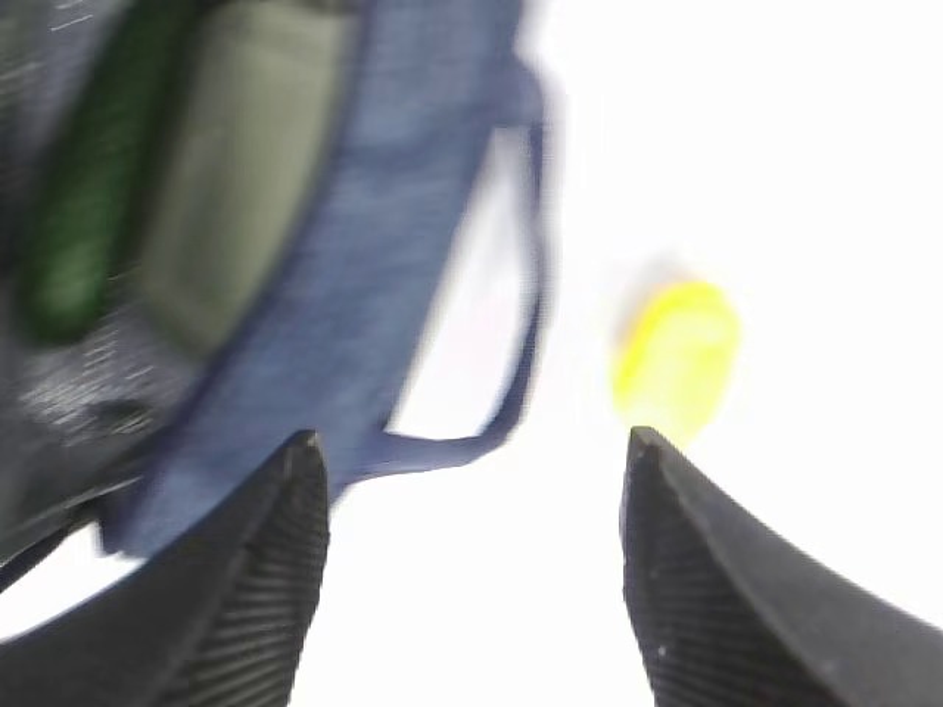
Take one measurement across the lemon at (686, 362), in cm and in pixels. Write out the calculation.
Real size ≈ 4.8 cm
Endpoints: (627, 332), (728, 383)
Apparent size = √((728 − 627)² + (383 − 332)²) = 113 px
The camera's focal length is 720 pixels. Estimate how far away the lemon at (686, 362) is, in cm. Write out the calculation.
Distance = focal length × real size ÷ apparent size = 720 × 4.8 ÷ 113 = 30.6 cm
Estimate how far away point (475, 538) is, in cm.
38.0
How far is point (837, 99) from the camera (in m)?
0.272
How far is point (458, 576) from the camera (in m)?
0.388
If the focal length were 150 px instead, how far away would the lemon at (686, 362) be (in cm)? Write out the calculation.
Distance = focal length × real size ÷ apparent size = 150 × 4.8 ÷ 113 = 6.4 cm
